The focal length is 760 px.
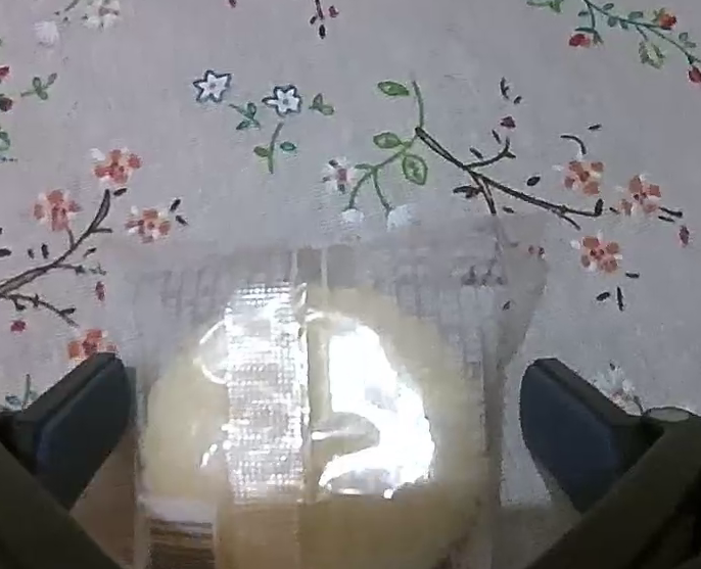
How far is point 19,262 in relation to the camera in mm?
164

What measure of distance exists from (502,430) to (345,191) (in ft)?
0.21

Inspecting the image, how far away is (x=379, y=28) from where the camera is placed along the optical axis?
0.18 m

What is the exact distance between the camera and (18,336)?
0.16 meters

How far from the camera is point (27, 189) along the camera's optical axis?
0.553 ft

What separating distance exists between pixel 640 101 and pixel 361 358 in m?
0.11

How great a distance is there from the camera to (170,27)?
0.18 meters

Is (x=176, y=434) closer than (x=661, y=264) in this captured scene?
Yes

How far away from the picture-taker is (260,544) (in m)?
0.12

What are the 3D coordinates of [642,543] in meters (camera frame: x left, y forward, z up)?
(-0.030, 0.072, -0.027)

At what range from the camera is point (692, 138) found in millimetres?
177

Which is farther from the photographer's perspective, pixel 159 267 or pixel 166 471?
pixel 159 267

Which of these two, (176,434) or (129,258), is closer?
(176,434)

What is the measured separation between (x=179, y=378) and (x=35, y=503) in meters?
0.05

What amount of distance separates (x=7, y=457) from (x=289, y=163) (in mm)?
105

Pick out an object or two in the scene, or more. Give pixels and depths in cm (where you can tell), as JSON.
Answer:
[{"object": "floral tabletop", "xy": [215, 58], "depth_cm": 18.0}, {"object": "clear-wrapped pale round cake", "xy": [317, 446]}]

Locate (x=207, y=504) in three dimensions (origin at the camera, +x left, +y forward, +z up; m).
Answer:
(0.023, 0.120, -0.036)

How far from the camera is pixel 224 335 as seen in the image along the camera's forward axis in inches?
4.99
